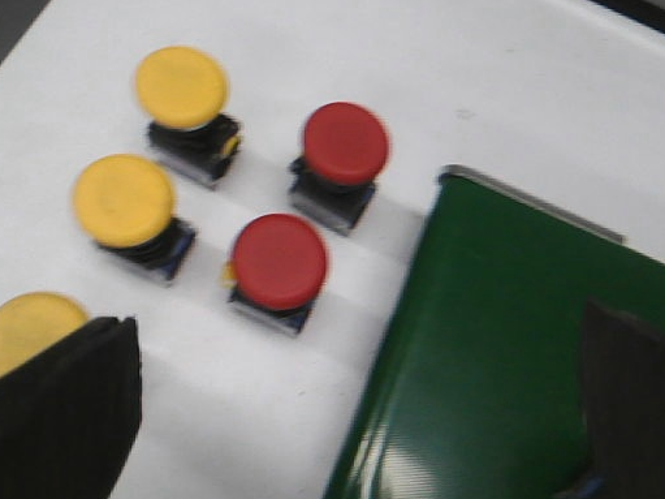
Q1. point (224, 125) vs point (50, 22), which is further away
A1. point (50, 22)

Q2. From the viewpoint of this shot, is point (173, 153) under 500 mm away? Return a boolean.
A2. true

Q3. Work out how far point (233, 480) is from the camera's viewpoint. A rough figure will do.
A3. 292 mm

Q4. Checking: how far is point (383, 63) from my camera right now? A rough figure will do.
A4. 363 mm

